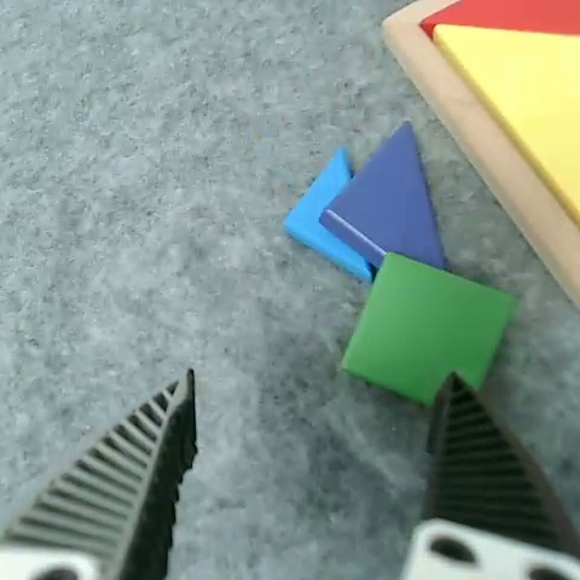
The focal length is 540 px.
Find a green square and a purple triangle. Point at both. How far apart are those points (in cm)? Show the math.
Green square: at (428, 325), depth ≈ 13.0 cm
Purple triangle: at (387, 204), depth ≈ 14.7 cm
Offset in the image plane ≈ 3.2 cm
Depth offset = 14.7 - 13.0 = 1.7 cm
Total distance = √(offset in the image plane² + depth offset²) = √(3.2² + 1.7²) = 3.6 cm
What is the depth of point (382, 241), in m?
0.144
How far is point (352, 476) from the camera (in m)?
0.134
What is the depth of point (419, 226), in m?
0.145
